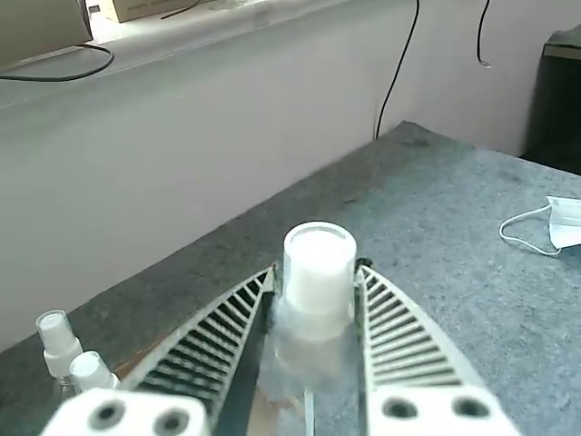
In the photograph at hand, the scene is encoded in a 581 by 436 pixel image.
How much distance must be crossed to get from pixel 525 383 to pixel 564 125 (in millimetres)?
1075

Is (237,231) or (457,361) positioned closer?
(457,361)

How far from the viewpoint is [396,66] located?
26.71 inches

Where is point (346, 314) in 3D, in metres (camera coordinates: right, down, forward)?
(0.017, 0.029, 0.122)

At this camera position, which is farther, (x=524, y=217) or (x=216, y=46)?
(x=524, y=217)

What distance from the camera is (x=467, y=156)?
0.636 m

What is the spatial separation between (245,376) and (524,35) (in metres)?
1.062

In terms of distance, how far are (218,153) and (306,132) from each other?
150mm

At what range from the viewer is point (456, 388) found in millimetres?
79

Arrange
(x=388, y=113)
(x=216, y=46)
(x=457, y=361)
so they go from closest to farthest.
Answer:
(x=457, y=361), (x=216, y=46), (x=388, y=113)

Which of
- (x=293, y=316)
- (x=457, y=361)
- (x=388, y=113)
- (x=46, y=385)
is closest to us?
(x=457, y=361)

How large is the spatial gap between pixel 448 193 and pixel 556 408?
30.4 cm

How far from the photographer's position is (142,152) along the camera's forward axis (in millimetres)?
455

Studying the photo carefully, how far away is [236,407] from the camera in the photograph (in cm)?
9.2

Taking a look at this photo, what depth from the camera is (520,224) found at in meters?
0.500

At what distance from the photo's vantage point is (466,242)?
0.485m

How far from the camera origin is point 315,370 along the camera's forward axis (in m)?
0.123

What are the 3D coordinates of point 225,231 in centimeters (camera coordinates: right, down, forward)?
(-8.8, 1.8, 55.9)

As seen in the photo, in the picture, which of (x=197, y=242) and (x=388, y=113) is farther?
(x=388, y=113)

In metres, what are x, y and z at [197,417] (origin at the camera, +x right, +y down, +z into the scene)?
(-0.016, 0.035, 0.073)

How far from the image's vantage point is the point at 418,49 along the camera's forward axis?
2.261 ft

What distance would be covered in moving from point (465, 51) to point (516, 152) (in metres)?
0.487

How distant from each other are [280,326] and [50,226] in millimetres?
385
